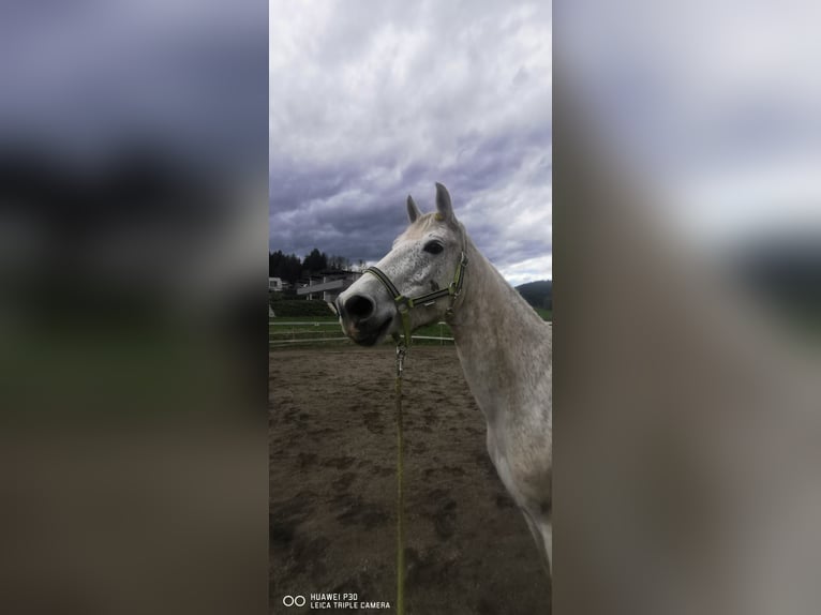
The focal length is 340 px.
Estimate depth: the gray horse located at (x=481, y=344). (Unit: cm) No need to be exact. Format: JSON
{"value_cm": 132}
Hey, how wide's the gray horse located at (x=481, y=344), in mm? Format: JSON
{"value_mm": 647}
